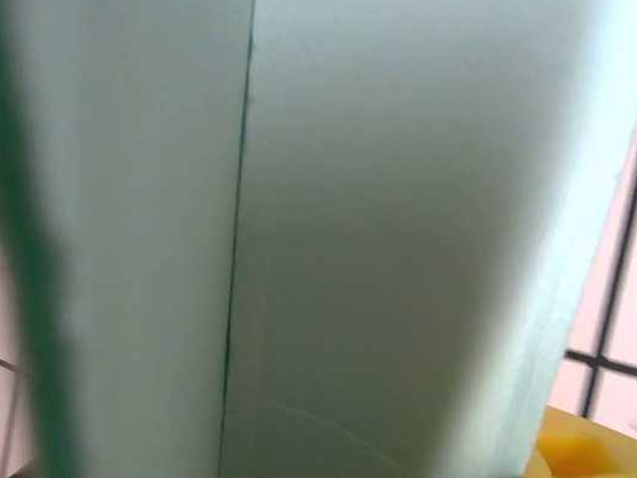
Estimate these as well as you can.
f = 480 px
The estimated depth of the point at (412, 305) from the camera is six centimetres.
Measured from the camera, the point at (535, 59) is five centimetres away.
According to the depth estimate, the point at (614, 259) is seventeen centimetres from the camera.
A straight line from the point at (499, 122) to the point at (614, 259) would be fifteen centimetres long.
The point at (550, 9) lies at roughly five centimetres from the camera.
